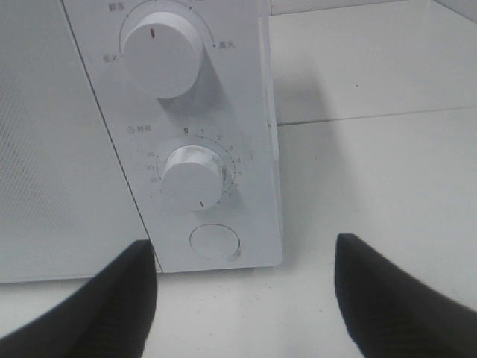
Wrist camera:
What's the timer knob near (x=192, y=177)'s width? ~3.4cm
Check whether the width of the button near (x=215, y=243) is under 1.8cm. No
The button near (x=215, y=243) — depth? ~25.7cm
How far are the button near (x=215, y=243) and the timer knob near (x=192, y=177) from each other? ~6.7cm
